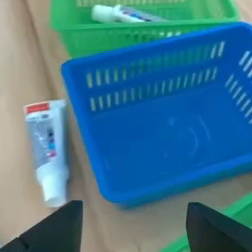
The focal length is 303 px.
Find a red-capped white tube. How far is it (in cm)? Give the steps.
Position in the image: (45, 151)
Edge pixels: (33, 155), (69, 152)
Apparent size = √((69 − 33)² + (155 − 152)²) = 36 px
True size ≈ 2.8 cm
Distance from the camera = focal length × true size / apparent size = 303 × 2.8 / 36 = 23.6 cm
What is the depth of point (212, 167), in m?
0.18
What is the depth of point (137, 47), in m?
0.22
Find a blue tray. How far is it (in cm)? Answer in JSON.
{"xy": [190, 122], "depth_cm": 25.8}
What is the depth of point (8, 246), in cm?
7.0
